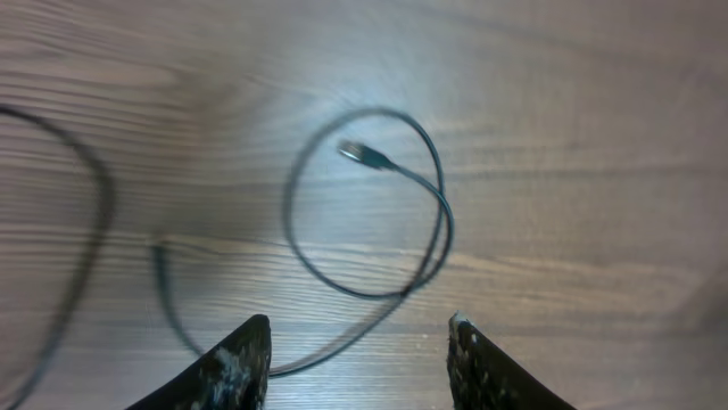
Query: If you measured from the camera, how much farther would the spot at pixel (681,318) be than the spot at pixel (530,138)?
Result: 8.4 cm.
